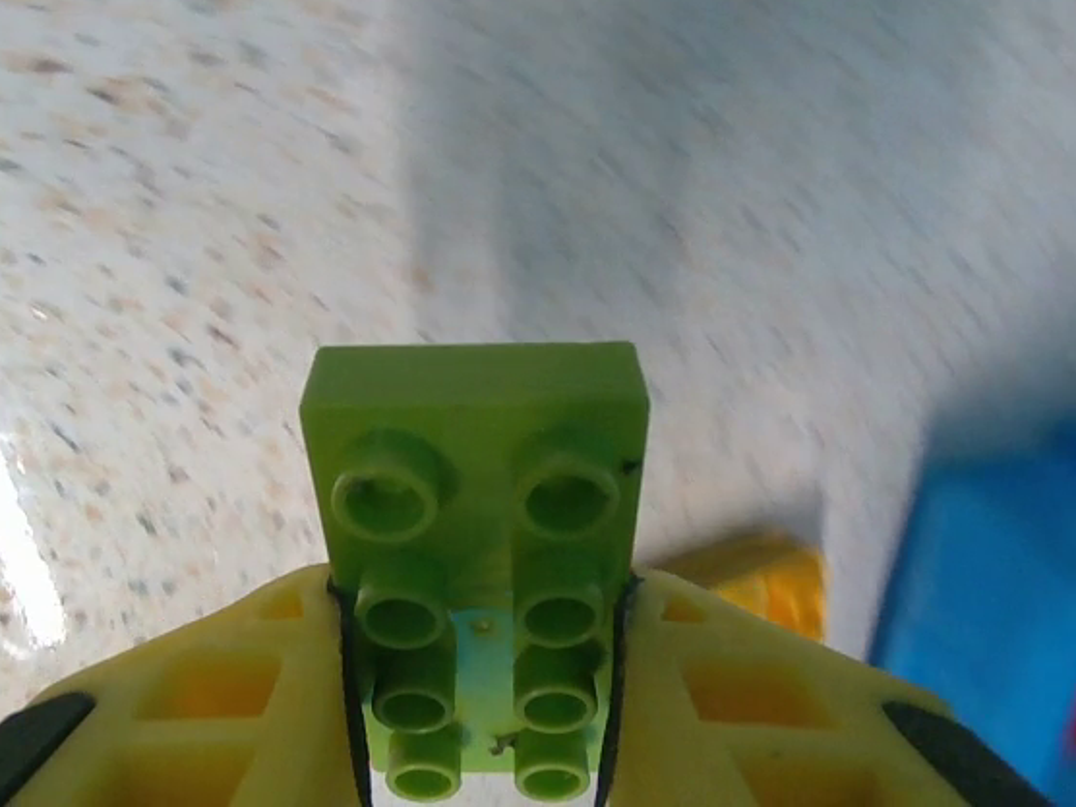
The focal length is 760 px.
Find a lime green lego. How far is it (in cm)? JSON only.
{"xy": [477, 469], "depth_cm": 7.2}
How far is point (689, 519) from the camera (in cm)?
18.8
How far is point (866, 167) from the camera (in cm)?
16.2
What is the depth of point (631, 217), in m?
0.153
